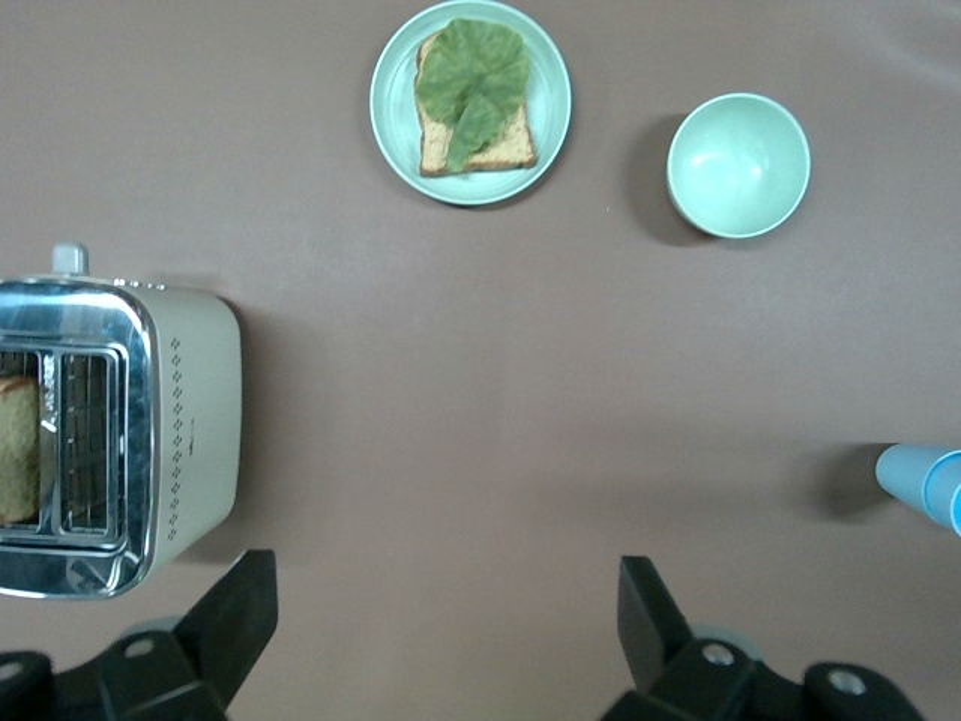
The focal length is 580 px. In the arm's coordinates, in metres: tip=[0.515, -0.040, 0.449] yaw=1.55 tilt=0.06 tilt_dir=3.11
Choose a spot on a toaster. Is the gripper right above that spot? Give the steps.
Toaster: pixel (119, 436)
Where the gripper would land: (476, 411)
Gap right in the picture ≈ -0.271 m
Gap up in the picture ≈ 0.006 m (measured in the arm's xy plane; from this camera angle, the point appears below the landing spot)
Picture right, in the arm's axes = (cos(yaw), sin(yaw)) = (cos(1.55), sin(1.55)) = (0.021, 1.000)
Picture up, in the arm's axes = (-sin(yaw), cos(yaw)) = (-1.000, 0.021)
Move = gap right · picture right + gap up · picture up = -0.271 · (0.021, 1.000) + 0.006 · (-1.000, 0.021) = (-0.012, -0.271) m
Goal = tip + move = (0.515, -0.040) + (-0.012, -0.271) = (0.503, -0.311) m
Distance to move = √((-0.012)² + (-0.271)²) = 0.271 m
Lined up (within 0.02 m)? 0.271 ≥ 0.02, so no
